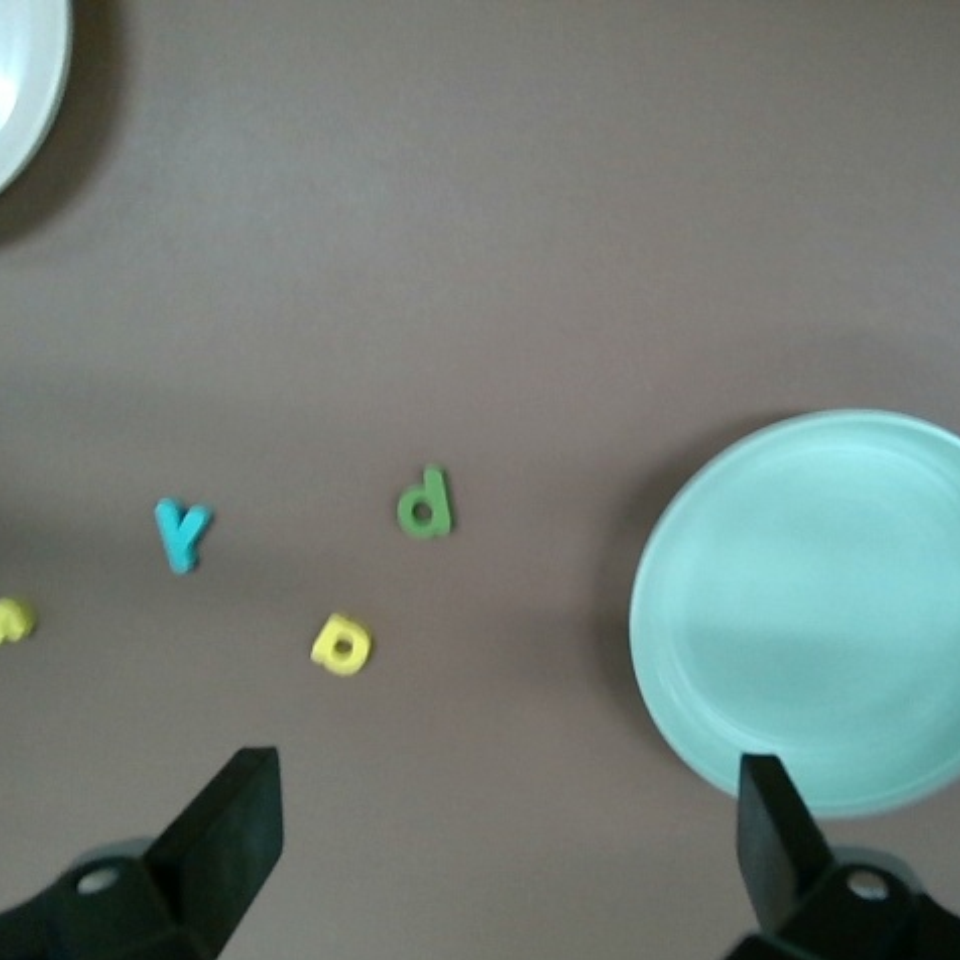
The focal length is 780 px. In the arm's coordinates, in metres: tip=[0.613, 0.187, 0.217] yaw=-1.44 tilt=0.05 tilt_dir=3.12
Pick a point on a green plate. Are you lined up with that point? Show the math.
Green plate: pixel (840, 604)
Where the gripper would land: (544, 534)
Offset right in the picture ≈ 0.145 m
Offset up in the picture ≈ -0.037 m
Picture right, in the arm's axes = (cos(yaw), sin(yaw)) = (cos(-1.44), sin(-1.44)) = (0.130, -0.991)
Picture up, in the arm's axes = (-sin(yaw), cos(yaw)) = (0.991, 0.130)
Move = offset right × picture right + offset up × picture up = 0.145 × (0.130, -0.991) + (-0.037) × (0.991, 0.130) = (-0.018, -0.149) m
New position = tip + move = (0.613, 0.187) + (-0.018, -0.149) = (0.595, 0.038) m
Distance to move = √((-0.018)² + (-0.149)²) = 0.150 m
Lined up (within 0.02 m)? 0.150 ≥ 0.02, so no
